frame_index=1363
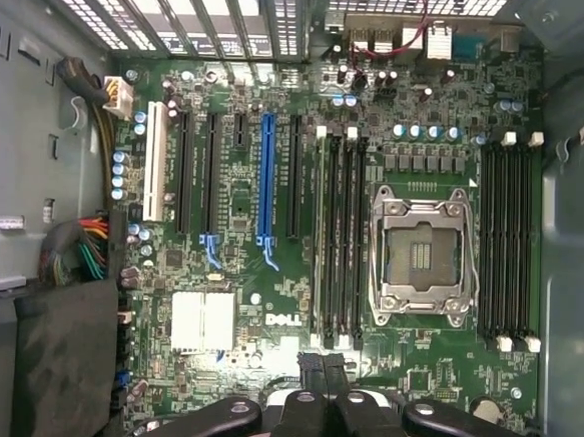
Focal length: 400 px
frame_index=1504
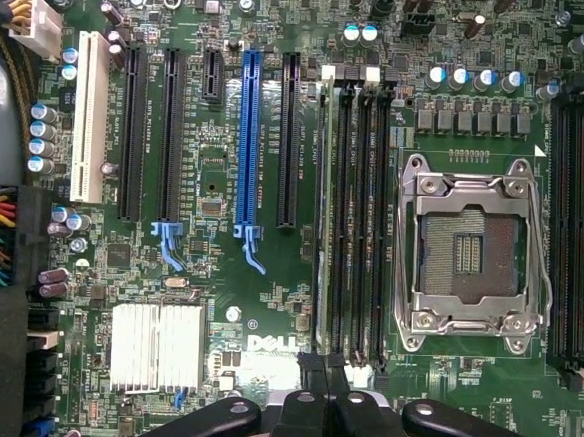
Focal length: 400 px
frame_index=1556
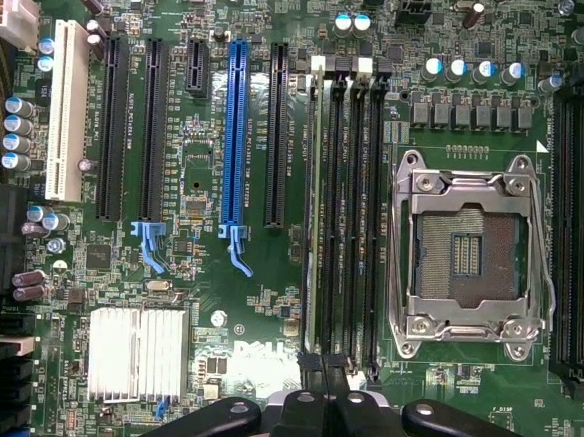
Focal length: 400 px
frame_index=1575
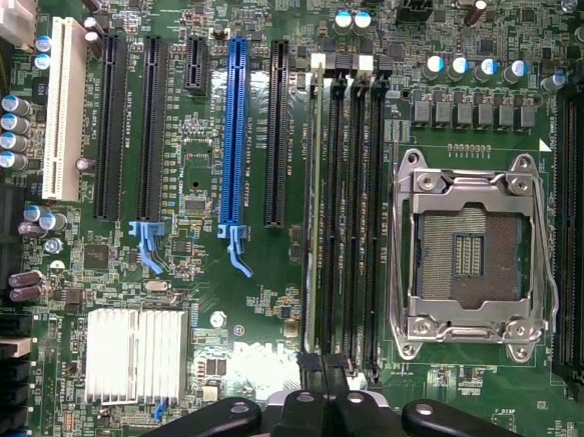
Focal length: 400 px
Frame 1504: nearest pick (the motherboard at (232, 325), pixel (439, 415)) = pixel (439, 415)
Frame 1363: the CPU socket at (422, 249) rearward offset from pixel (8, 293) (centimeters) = 9.9
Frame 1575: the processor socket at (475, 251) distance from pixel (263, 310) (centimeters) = 10.8
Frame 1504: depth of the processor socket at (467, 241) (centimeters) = 20.3
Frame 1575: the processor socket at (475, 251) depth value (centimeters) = 19.1
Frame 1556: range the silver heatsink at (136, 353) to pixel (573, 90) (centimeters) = 24.5
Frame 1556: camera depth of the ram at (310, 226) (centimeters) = 18.9
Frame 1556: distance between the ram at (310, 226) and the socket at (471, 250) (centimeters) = 8.1
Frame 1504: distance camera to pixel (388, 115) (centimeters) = 20.7
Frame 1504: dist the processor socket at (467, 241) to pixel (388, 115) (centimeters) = 7.8
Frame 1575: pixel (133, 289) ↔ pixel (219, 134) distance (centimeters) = 8.8
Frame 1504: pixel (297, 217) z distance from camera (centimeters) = 20.9
